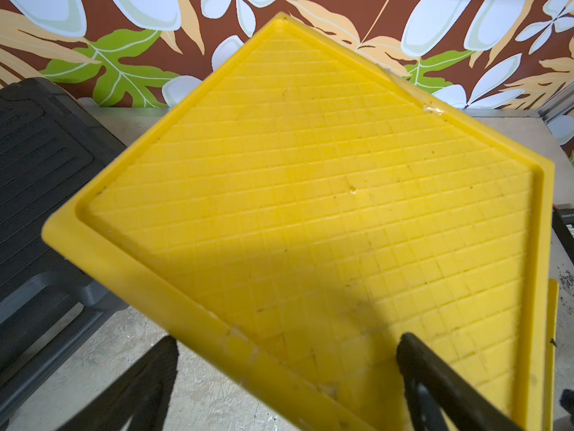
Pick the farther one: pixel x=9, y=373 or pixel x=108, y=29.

Pixel x=108, y=29

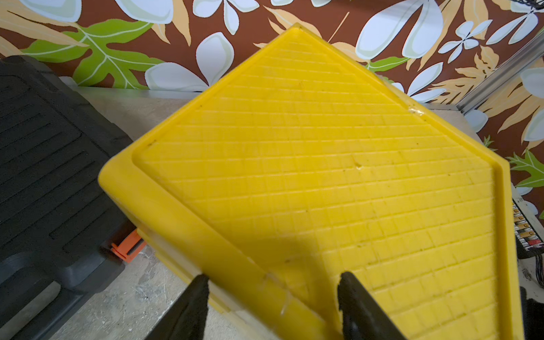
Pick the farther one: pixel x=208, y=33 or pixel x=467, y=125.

Pixel x=467, y=125

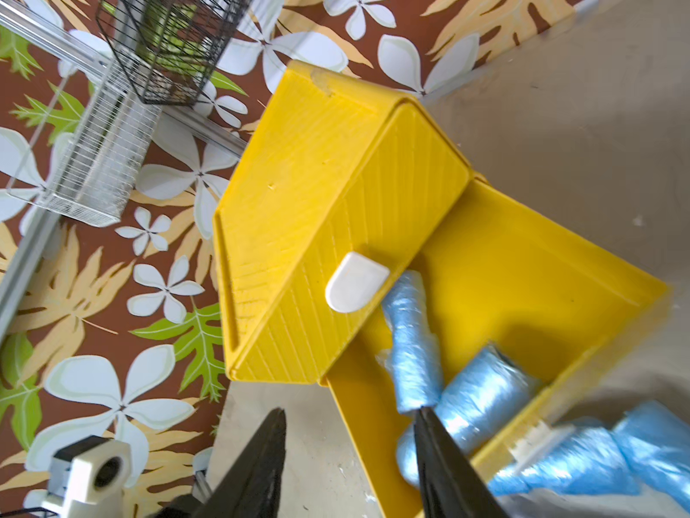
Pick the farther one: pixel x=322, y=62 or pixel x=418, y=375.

Pixel x=322, y=62

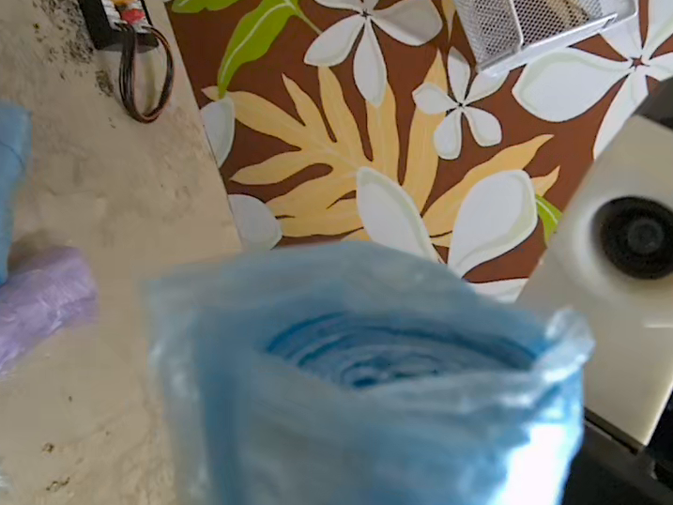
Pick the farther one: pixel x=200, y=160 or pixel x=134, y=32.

Pixel x=200, y=160

